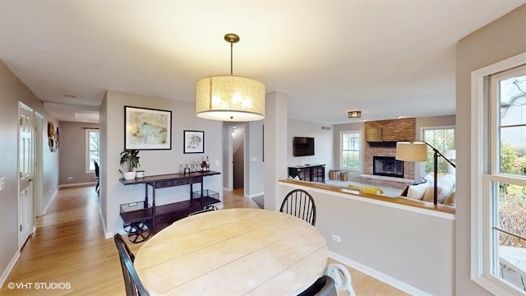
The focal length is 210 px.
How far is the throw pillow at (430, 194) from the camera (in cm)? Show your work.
Edges: (422, 198), (444, 198)
True size: about 34.0 cm
Apparent size = 444 - 422 = 22 px
Depth = focal length * true size / apparent size = 210 * 34.0 / 22 = 324.5 cm
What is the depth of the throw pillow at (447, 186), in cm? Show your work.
Edges: (442, 174), (442, 201)
True size: about 44.3 cm
Apparent size = 201 - 174 = 27 px
Depth = focal length * true size / apparent size = 210 * 44.3 / 27 = 344.6 cm
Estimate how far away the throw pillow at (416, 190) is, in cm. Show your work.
Edges: (406, 197), (429, 183)
True size: about 42.2 cm
Apparent size = sqrt((429 - 406)^2 + (197 - 183)^2) = 27 px
Depth = focal length * true size / apparent size = 210 * 42.2 / 27 = 328.2 cm
